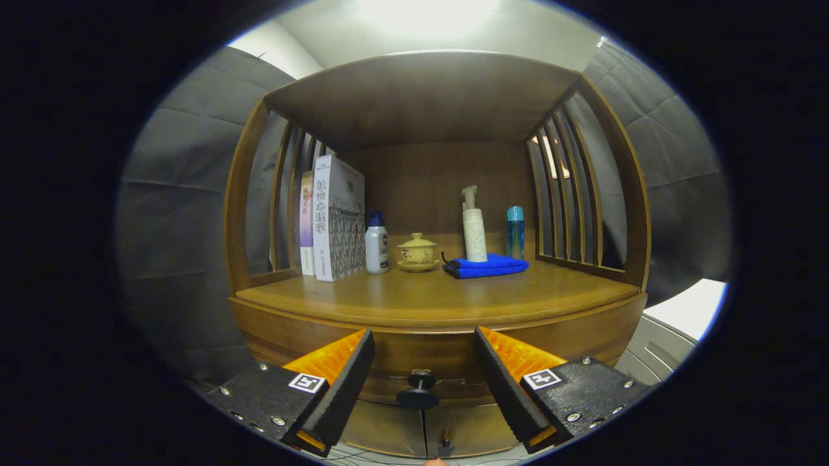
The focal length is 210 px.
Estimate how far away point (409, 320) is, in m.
0.170
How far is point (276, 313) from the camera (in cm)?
17.6
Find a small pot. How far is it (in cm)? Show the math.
Pixel: (418, 248)
Edges: (400, 249), (435, 247)
Apparent size = √((435 − 400)² + (249 − 247)²) = 35 px
Real size ≈ 6.7 cm
Distance from the camera = focal length × real size / apparent size = 210 × 6.7 / 35 = 40.2 cm
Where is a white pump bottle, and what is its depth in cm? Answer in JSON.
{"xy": [473, 217], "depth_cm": 42.6}
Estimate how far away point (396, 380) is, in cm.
15.9
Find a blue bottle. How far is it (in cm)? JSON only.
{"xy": [513, 212], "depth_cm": 40.2}
